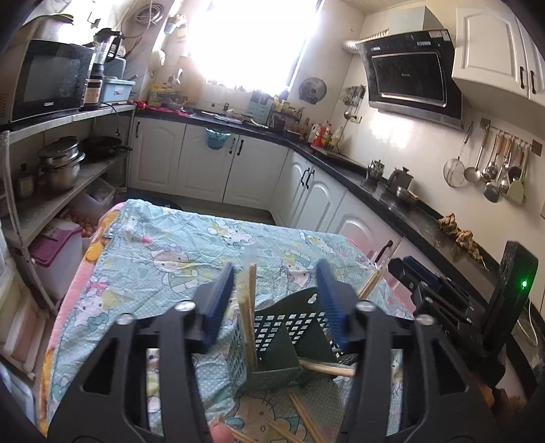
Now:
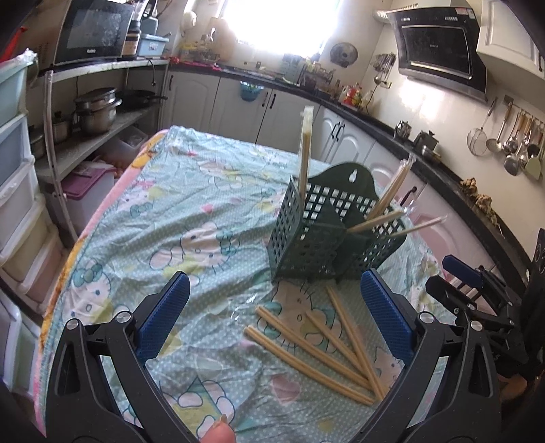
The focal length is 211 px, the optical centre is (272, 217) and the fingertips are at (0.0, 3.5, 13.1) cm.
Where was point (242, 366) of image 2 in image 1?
out of view
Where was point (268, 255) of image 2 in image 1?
[228, 369]
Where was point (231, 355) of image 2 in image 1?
out of view
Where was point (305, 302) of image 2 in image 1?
[267, 413]
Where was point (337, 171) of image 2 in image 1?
[293, 298]
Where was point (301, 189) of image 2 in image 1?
[247, 334]
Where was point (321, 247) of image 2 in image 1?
[276, 377]
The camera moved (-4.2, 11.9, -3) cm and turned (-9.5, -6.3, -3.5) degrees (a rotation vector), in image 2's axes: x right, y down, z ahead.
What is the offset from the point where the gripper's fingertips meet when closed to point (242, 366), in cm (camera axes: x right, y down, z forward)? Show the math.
In image 1: out of view, so can't triangulate
Depth by eye: about 17.7 cm
Right of the camera: about -3.1 cm
Down from the camera: about 15.5 cm
Offset = (right, down, depth) - fingertips = (-3.1, 15.5, 17.7) - (0.0, 3.5, 13.1) = (-3.1, 12.0, 4.6) cm
Between the fingers? no
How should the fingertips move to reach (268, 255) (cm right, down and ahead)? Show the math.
In image 1: (228, 369)
Lens distortion: too large to triangulate
Depth by eye: about 31.4 cm
Right of the camera = (x - centre x) * depth / focal length = (268 - 272) * 31.4 / 211 = -0.6 cm
Down from the camera = (y - centre y) * depth / focal length = (255 - 217) * 31.4 / 211 = 5.7 cm
Offset = (right, down, depth) - fingertips = (-0.6, 5.7, 31.4) - (0.0, 3.5, 13.1) = (-0.6, 2.2, 18.3) cm
Between the fingers? no
